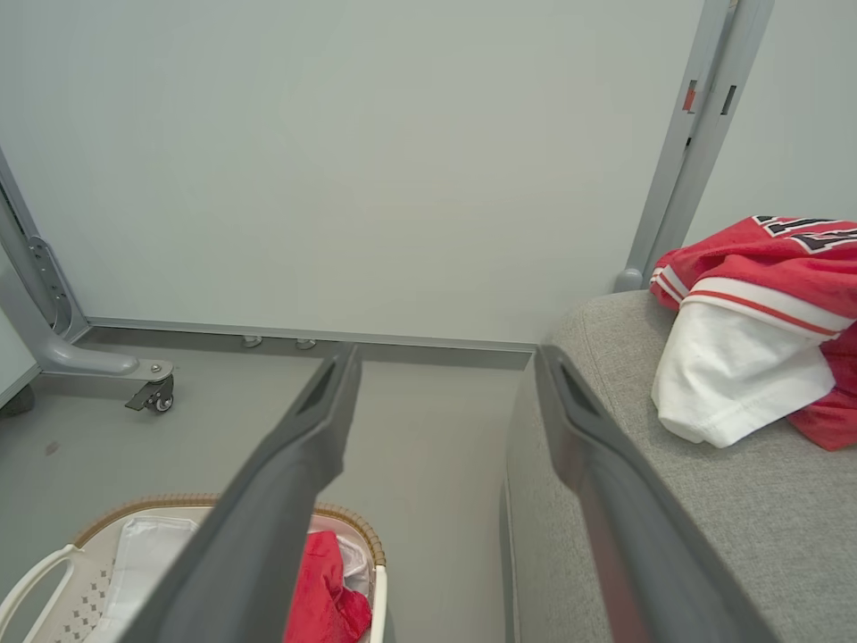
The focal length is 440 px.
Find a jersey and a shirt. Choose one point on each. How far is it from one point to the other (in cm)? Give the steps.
Jersey: pixel (824, 303), depth ~ 22.0 cm
Shirt: pixel (320, 588), depth ~ 35.8 cm
Difference in the image plane ~ 37.4 cm
Depth difference = 35.8 - 22.0 = 13.8 cm
Distance = sqrt(difference in the image plane**2 + depth difference**2) = sqrt(37.4**2 + 13.8**2) = 39.9 cm
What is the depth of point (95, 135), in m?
0.608
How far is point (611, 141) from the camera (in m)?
0.587
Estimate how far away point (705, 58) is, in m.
0.528
